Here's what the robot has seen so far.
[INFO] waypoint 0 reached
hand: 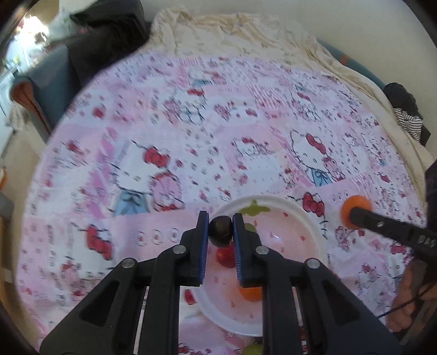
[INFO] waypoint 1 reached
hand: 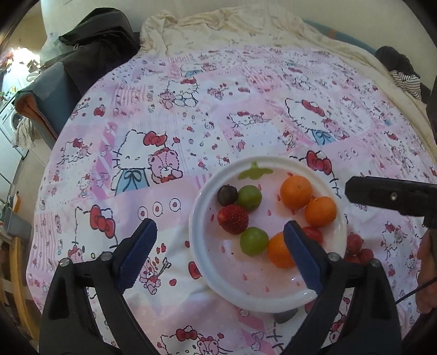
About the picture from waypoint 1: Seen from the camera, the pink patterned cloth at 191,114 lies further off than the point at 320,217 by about 12.8 centimetres.
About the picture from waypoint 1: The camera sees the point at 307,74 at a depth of 40.7 centimetres.
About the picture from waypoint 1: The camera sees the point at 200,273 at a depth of 16.2 centimetres.
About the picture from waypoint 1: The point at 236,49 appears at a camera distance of 55.5 centimetres.
